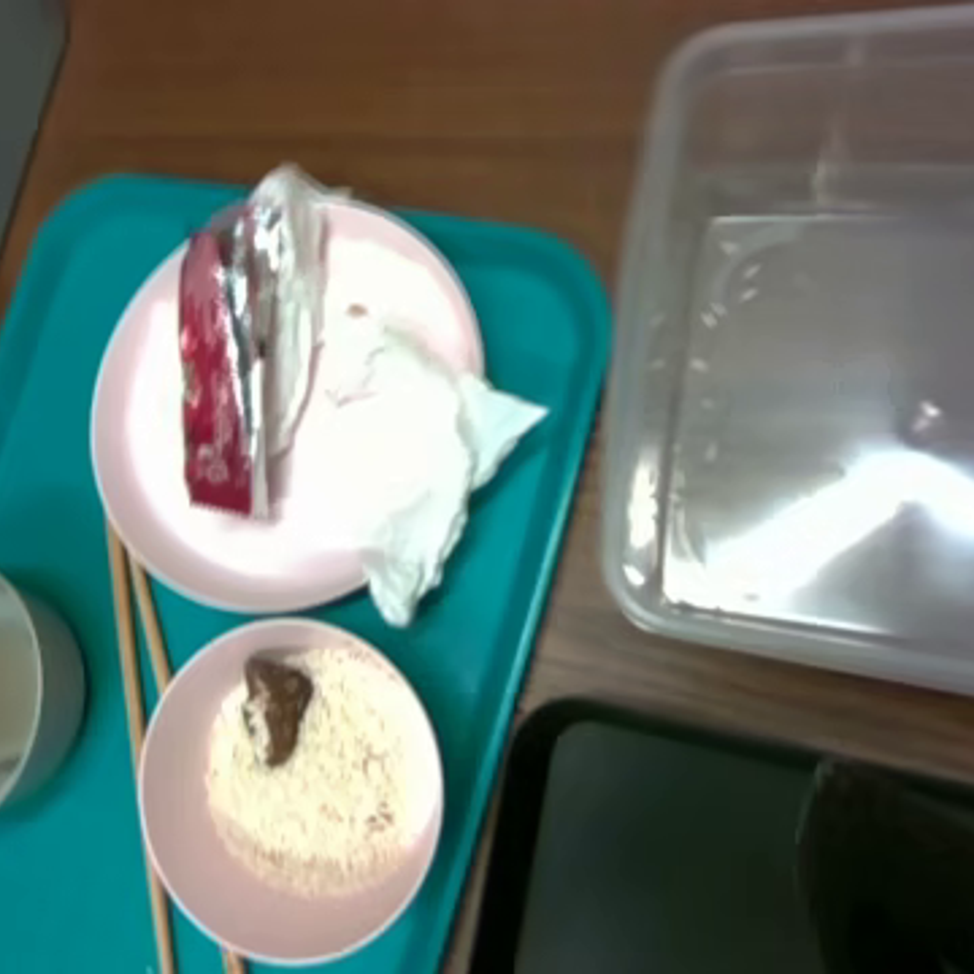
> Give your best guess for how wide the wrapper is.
0.060 metres
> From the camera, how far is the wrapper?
0.366 metres
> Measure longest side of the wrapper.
0.142 metres
